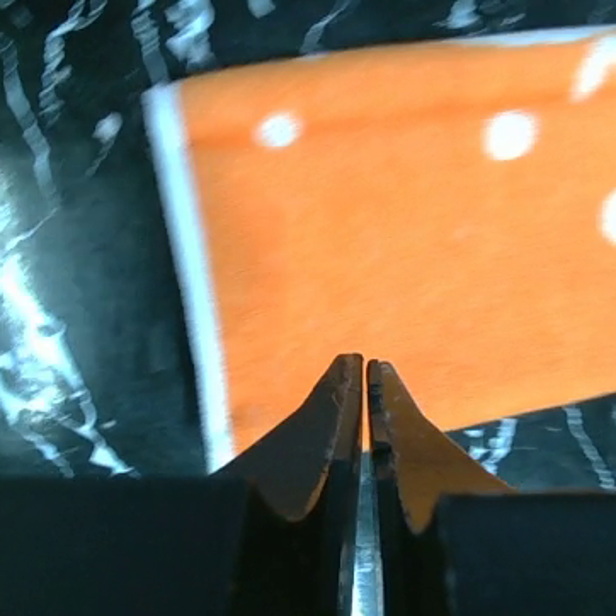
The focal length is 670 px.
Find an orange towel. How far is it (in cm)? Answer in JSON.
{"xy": [543, 218], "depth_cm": 22.7}
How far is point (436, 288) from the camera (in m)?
0.222
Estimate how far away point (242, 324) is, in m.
0.200
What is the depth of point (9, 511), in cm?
3.3
